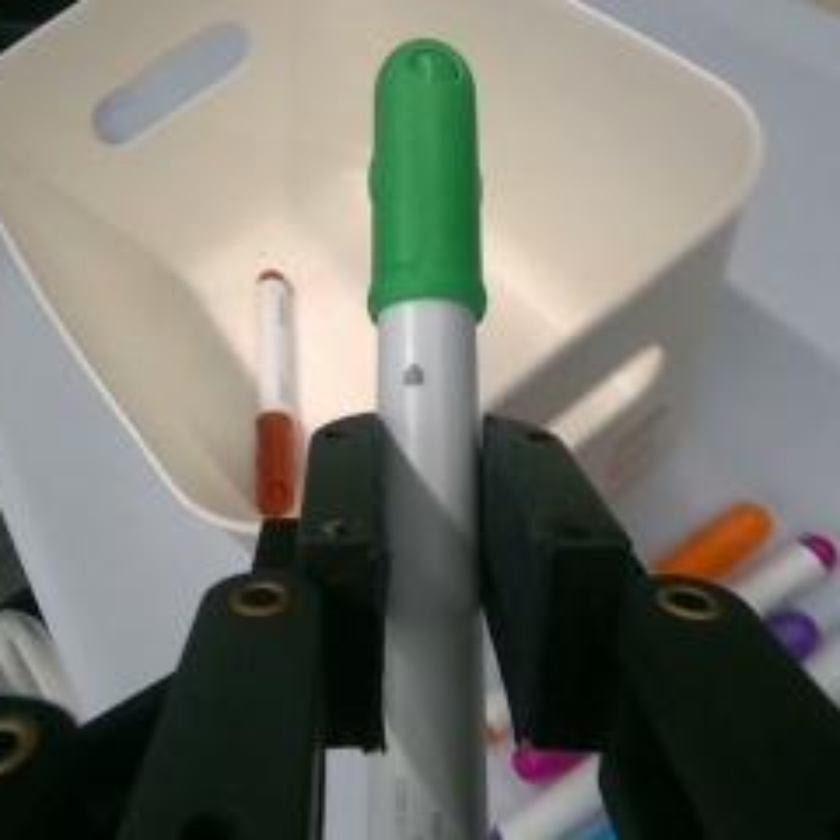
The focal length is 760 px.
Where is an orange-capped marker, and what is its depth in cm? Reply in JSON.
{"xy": [722, 544], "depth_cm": 27.3}
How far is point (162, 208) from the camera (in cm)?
38.2
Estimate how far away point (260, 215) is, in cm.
40.9
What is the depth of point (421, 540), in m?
0.093
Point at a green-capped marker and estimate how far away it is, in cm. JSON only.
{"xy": [421, 169], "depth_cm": 11.6}
